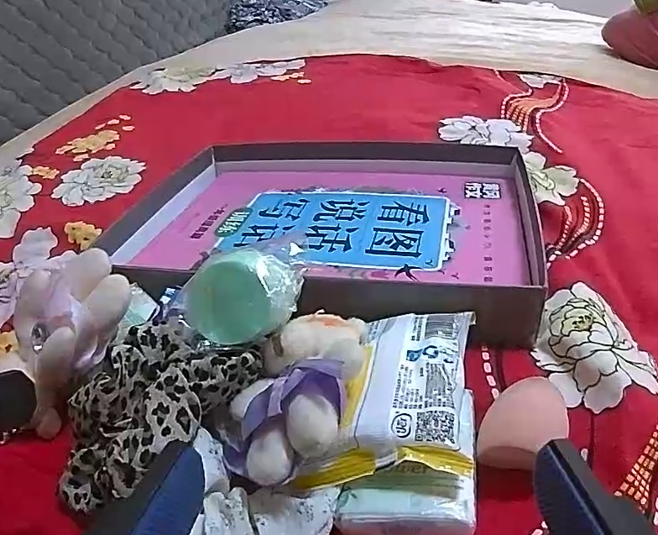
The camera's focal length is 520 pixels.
The distance from the camera to the white scrunchie at column 253, row 529 is 7.2 inches.
Out of the spot at pixel column 195, row 431 and the beige plush bear at column 68, row 311, the one further from the camera is the beige plush bear at column 68, row 311.
The extra depth of the spot at pixel column 256, row 171 over the leopard-print scrunchie at column 143, row 403 is 12.1 inches.
